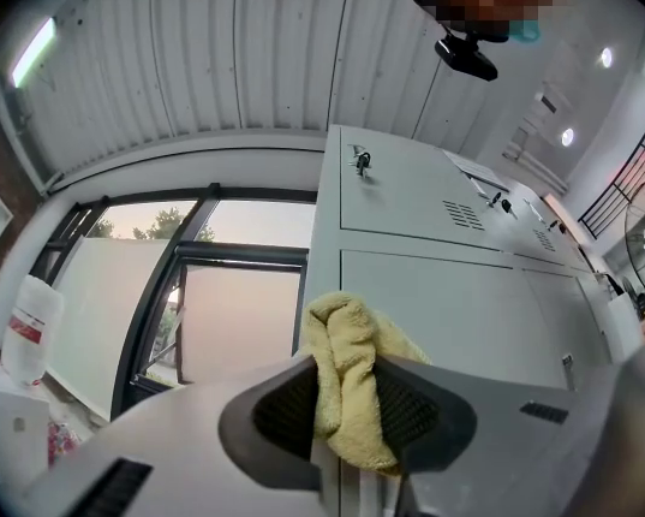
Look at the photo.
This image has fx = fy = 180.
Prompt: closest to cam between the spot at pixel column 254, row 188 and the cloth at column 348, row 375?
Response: The cloth at column 348, row 375, it seems.

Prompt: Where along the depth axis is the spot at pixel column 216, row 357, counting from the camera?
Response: Approximately 87.6cm.

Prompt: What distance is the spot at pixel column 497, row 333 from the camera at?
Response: Approximately 12.9cm.

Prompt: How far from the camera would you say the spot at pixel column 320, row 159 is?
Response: It's about 132.2cm away.

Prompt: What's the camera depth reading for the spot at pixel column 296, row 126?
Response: Around 131.9cm.

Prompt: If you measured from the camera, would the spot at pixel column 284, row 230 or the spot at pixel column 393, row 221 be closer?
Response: The spot at pixel column 393, row 221 is nearer.

